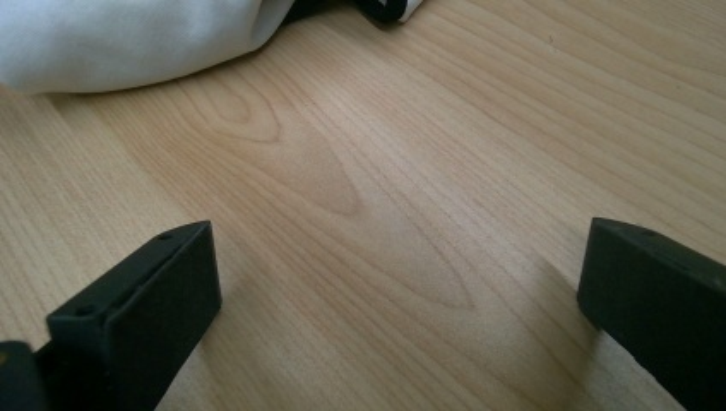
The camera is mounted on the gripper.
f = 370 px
Input: From the camera, how far is the point at 661,21? Tell me briefly.
Output: Approximately 146 mm.
Input: So how far away from us is the point at 656,96 in this picture? Answer in a sentence.
Output: It's 129 mm away.
Input: Can you tell how far the white cloth located at 129,38 is from the camera? Answer in a sentence.
Output: It's about 113 mm away.
Input: How far is the point at 279,259 from me, looking through this camera? Tell me briefly.
Output: Looks like 102 mm.
